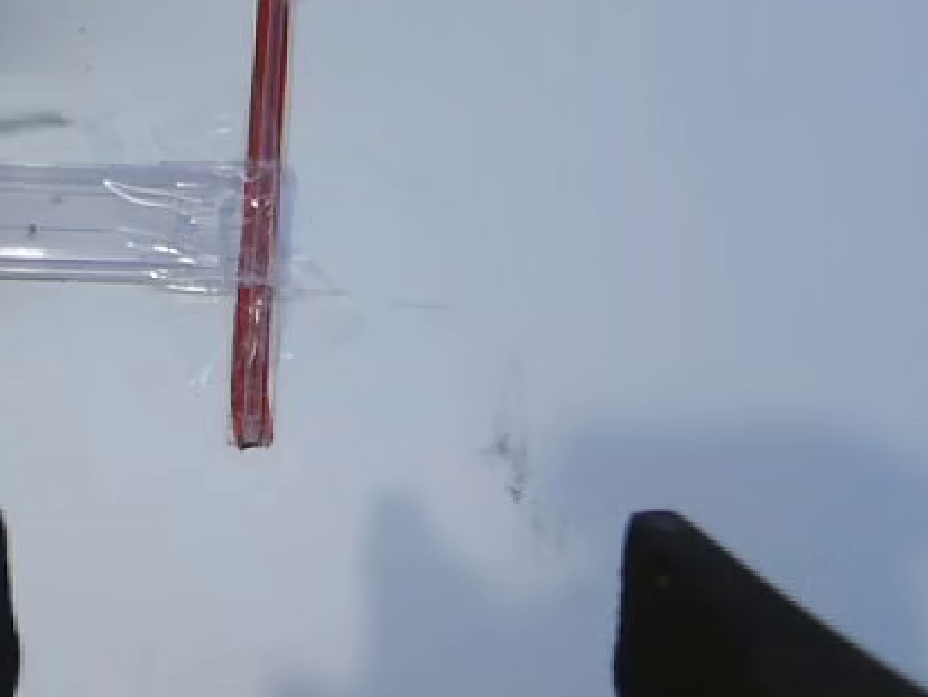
Tell me how far the end effector's fingertips are from the red strip @ (254,335). Write numbers in words.
seven inches
